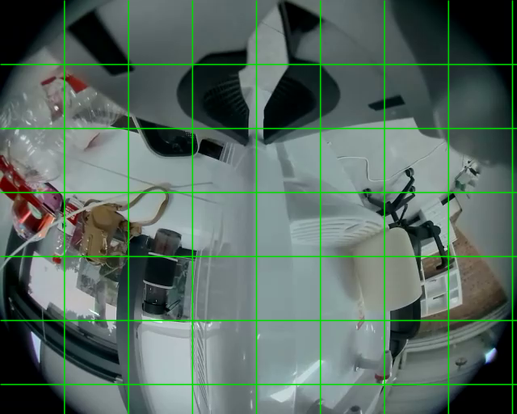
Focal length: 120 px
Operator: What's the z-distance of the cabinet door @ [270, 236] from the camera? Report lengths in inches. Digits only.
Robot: 2.8
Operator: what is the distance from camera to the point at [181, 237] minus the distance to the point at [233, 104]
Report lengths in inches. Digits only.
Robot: 11.5
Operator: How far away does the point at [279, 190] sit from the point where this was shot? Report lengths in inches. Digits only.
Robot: 3.7
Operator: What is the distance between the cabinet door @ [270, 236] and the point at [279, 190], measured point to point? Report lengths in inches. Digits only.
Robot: 1.5
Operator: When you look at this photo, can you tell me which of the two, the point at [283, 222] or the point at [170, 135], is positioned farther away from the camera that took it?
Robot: point at [170, 135]
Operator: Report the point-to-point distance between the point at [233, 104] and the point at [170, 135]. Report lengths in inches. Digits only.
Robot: 15.0
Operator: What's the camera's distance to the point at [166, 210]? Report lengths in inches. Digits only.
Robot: 11.6
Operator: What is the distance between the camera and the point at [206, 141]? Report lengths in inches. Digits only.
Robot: 18.3
